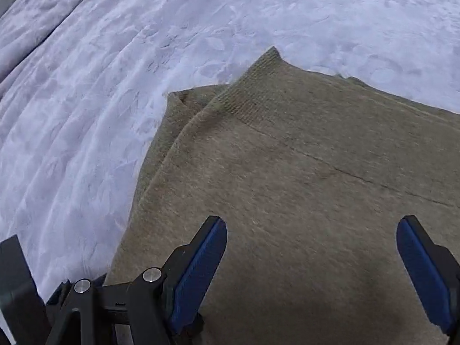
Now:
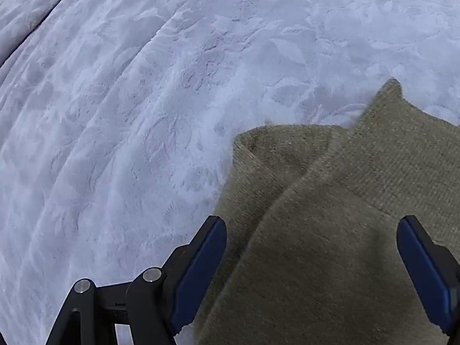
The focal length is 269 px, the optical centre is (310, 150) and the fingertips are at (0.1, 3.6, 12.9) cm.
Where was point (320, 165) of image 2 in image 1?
[215, 100]
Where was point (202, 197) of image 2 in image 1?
[149, 136]
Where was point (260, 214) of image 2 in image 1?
[176, 133]
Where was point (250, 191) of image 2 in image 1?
[173, 120]
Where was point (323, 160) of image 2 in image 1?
[217, 96]
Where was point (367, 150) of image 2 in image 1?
[249, 91]
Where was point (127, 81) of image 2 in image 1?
[110, 70]
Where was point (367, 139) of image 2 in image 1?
[249, 83]
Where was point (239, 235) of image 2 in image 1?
[163, 150]
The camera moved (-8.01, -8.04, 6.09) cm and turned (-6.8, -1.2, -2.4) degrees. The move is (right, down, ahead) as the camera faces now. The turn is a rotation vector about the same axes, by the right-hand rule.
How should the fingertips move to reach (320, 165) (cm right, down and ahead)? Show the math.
Same point in image 1: (215, 100)
Lens distortion: small
Without the rotation = (215, 100) rotated by (6.8, 1.2, 2.4) degrees = (221, 63)
Disparity in y = 63 - 165 = -102 px
Pixels from centre = 63 - 150 = -87 px
Depth = (focal length * move down - pixels from centre * move ahead) / disparity = (269 * (-8.04) - (-87) * 6.09) / (-102) = (-2162.76 - (-529.83)) / (-102) = -1632.93 / (-102) = 16.0 cm
Right of the camera = (x - centre x) * depth / focal length = (320 - 310) * 16.0 / 269 = 0.6 cm
Down from the camera = (y - centre y) * depth / focal length = (165 - 150) * 16.0 / 269 = 0.9 cm
From the fingertips = (right, down, depth) - fingertips = (0.6, 0.9, 16.0) - (0.1, 3.6, 12.9) = (0.5, -2.7, 3.1) cm
Between the fingers? no
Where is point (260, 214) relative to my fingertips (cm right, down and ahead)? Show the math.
Same point in image 1: (176, 133)
Lens distortion: significant, but it mostly cancels in the depth
Without the rotation = (176, 133) rotated by (6.8, 1.2, 2.4) degrees = (182, 95)
Disparity in y = 95 - 214 = -119 px
Pixels from centre = 95 - 150 = -55 px
Depth = (focal length * move down - pixels from centre * move ahead) / disparity = (269 * (-8.04) - (-55) * 6.09) / (-119) = (-2162.76 - (-334.95)) / (-119) = -1827.81 / (-119) = 15.4 cm
Right of the camera = (x - centre x) * depth / focal length = (260 - 310) * 15.4 / 269 = -2.9 cm
Down from the camera = (y - centre y) * depth / focal length = (214 - 150) * 15.4 / 269 = 3.7 cm
From the fingertips = (right, down, depth) - fingertips = (-2.9, 3.7, 15.4) - (0.1, 3.6, 12.9) = (-3.0, 0.1, 2.5) cm
Between the fingers? no
